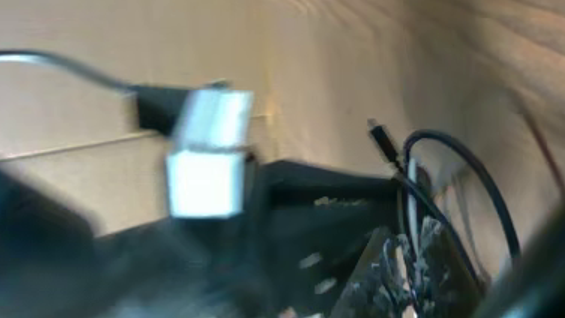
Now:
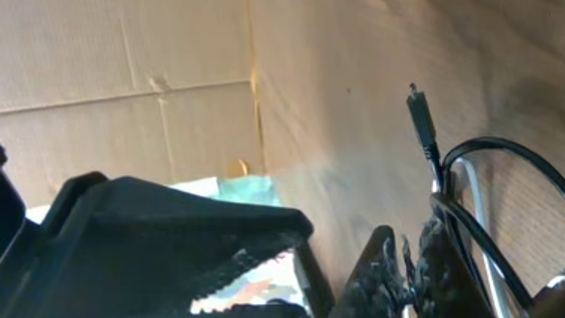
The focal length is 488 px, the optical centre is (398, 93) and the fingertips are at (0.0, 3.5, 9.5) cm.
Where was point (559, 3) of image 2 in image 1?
[490, 17]
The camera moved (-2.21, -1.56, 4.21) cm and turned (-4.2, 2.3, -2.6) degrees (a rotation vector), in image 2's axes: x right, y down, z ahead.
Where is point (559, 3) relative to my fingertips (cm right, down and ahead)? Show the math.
Same point in image 1: (490, 17)
Lens distortion: small
Without the rotation = (490, 17) rotated by (4.2, -2.3, 2.6) degrees = (475, -16)
Parallax in x = 475 − 559 = -84 px
Pixels from centre = 475 − 398 = 77 px
Depth = (focal length × move right − pixels from centre × move ahead) / parallax = (488 × (-2.21) − 77 × 4.21) / (-84) = (-1078.48 − 324.17) / (-84) = -1402.65 / (-84) = 16.7 cm
Right of the camera = (x − centre x) × depth / focal length = (559 − 398) × 16.7 / 488 = 5.5 cm
Down from the camera = (y − centre y) × depth / focal length = (3 − 93) × 16.7 / 488 = -3.1 cm
From the fingertips = (right, down, depth) − fingertips = (5.5, -3.1, 16.7) − (0.0, 3.5, 9.5) = (5.5, -6.6, 7.2) cm
If I closed now, would that point be between the fingertips? no
